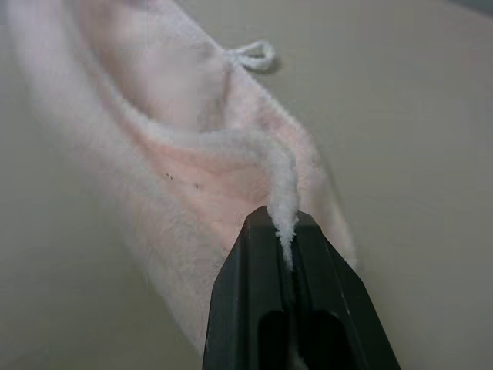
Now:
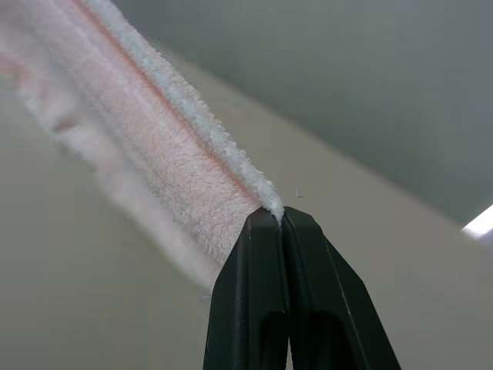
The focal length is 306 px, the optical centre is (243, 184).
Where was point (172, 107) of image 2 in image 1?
moved
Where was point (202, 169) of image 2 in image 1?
moved
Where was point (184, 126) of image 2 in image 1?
moved
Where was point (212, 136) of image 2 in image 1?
moved
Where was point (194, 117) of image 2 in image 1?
moved
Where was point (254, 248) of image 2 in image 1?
on the gripper
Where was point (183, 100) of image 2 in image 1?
moved
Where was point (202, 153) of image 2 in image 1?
moved
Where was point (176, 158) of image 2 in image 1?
moved
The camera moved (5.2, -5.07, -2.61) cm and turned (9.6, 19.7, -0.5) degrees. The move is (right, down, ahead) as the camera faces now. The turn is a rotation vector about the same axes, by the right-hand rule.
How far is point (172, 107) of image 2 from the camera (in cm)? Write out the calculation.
Match in image 1: it moved, so can't triangulate
Depth by eye: about 10.8 cm
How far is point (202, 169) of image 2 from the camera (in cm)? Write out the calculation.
Match in image 1: it moved, so can't triangulate
Depth by eye: about 10.5 cm
